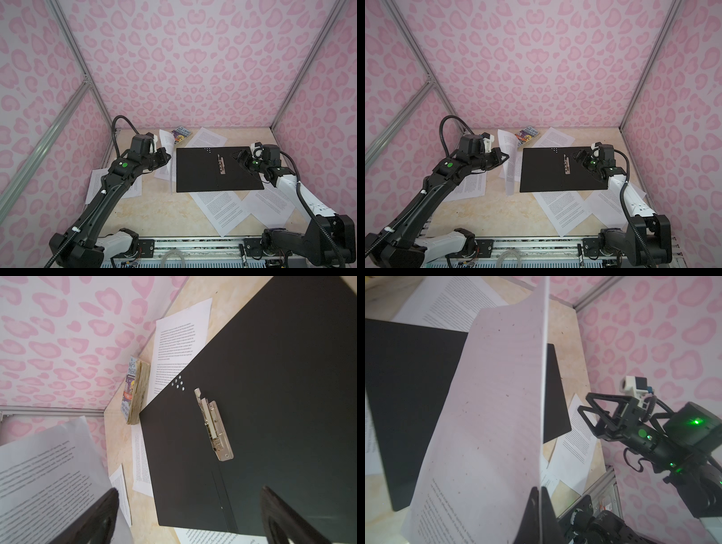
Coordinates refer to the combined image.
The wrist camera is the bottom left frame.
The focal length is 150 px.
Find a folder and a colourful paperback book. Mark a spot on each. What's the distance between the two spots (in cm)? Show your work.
Folder: pixel (299, 392), depth ~ 18.5 cm
Colourful paperback book: pixel (134, 392), depth ~ 46.7 cm
Offset across the image ~ 30.5 cm
Depth offset = 46.7 - 18.5 = 28.2 cm
Straight-line distance = sqrt(offset across the image**2 + depth offset**2) = sqrt(30.5**2 + 28.2**2) = 41.5 cm
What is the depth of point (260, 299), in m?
0.225
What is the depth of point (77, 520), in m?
0.068
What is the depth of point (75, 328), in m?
0.426
